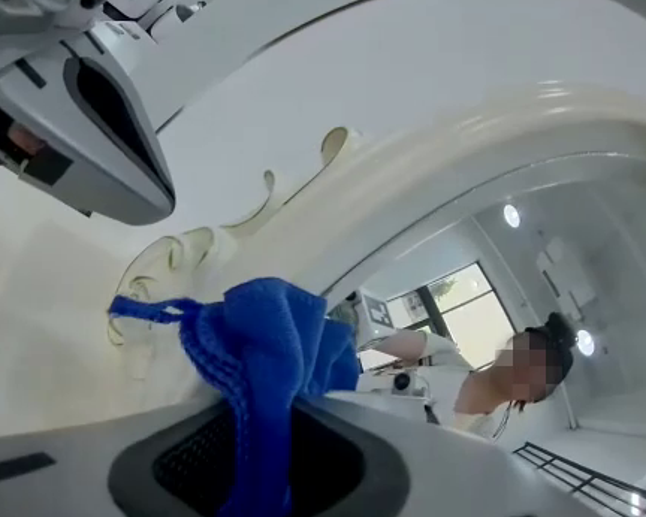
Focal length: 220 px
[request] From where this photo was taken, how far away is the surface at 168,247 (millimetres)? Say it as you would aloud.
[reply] one hundred ninety millimetres
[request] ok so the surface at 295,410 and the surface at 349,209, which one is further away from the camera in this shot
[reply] the surface at 349,209
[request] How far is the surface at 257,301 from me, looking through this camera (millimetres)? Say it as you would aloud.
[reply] ninety-one millimetres
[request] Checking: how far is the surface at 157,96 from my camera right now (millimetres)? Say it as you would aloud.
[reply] six hundred nineteen millimetres
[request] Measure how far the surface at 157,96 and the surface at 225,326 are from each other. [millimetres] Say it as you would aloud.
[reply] one thousand twenty-two millimetres
